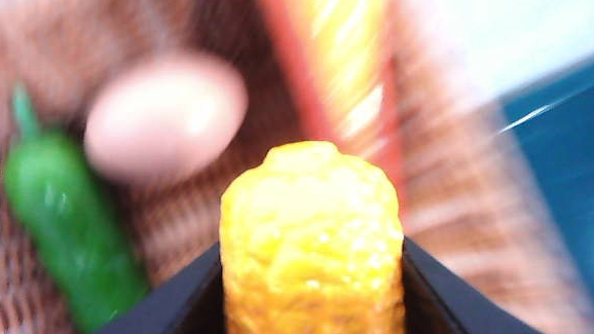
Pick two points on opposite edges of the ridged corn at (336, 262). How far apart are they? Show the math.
Actual size ~ 3.8 cm
Endpoints: (222, 267), (401, 260)
Apparent size = sqrt((401 - 222)**2 + (267 - 260)**2) = 179 px
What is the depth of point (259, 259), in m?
0.089
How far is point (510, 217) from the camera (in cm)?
15.9
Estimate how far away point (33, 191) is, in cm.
17.1
